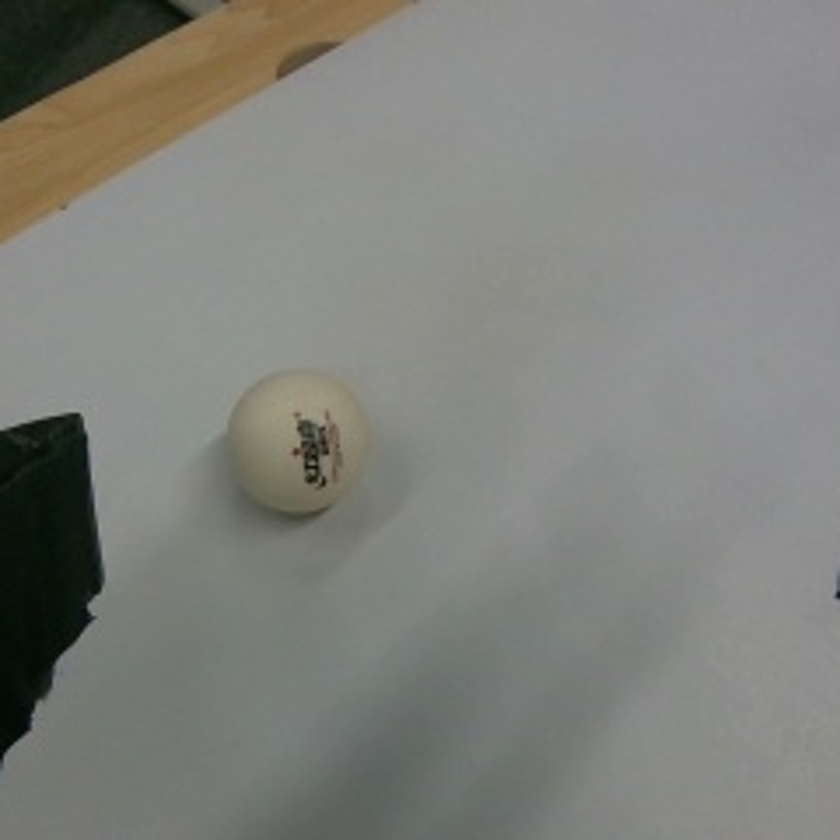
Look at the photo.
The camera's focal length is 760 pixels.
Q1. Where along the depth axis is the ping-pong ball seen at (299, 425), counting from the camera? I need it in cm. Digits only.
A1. 19.9

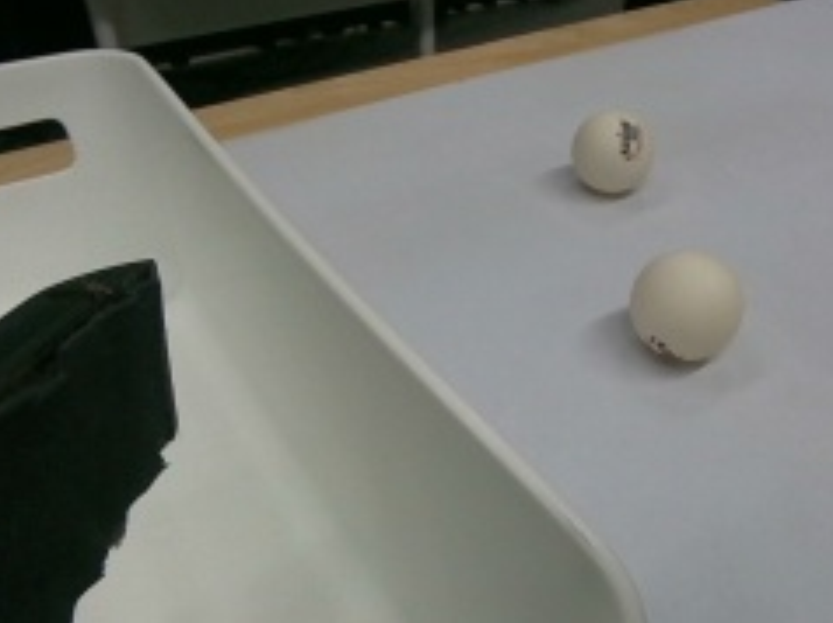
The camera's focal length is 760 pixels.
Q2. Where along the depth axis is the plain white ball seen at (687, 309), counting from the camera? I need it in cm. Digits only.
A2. 26.2

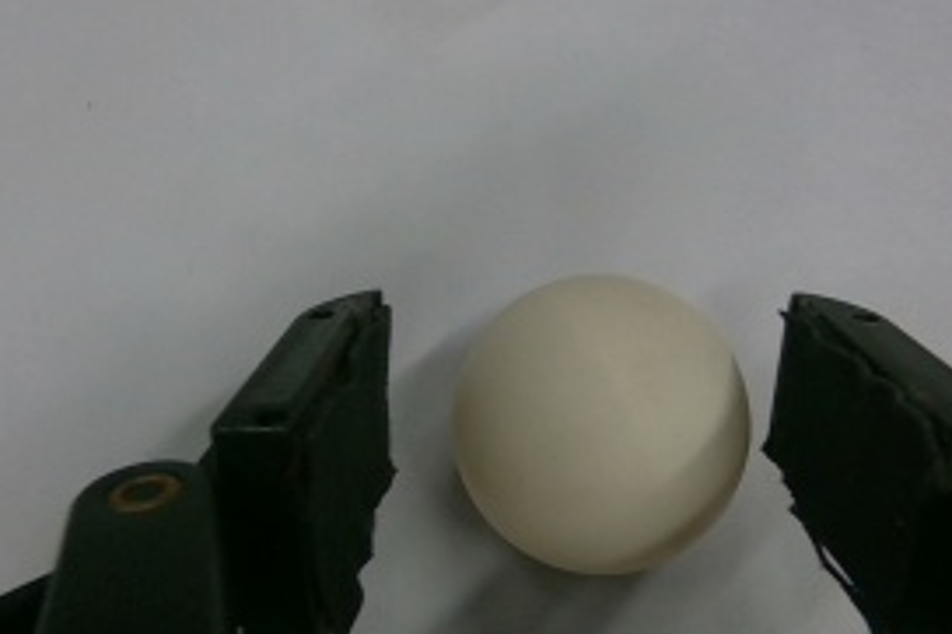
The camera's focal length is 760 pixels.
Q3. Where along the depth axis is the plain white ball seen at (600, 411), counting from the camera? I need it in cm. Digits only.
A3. 8.1

